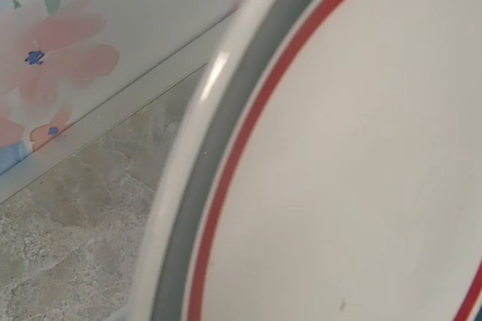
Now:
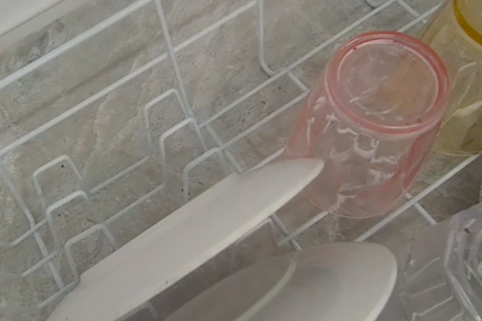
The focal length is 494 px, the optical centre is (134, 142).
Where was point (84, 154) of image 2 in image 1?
hidden
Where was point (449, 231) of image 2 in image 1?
out of view
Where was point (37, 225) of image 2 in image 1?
out of view
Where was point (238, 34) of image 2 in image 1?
out of view
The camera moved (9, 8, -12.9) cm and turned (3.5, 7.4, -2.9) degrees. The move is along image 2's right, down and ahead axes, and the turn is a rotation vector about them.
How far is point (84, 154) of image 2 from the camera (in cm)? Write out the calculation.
Match in image 1: hidden, so can't triangulate
Estimated depth ~ 40.6 cm
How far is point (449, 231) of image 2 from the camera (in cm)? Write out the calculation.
Match in image 1: out of view, so can't triangulate
Estimated depth ~ 23.6 cm
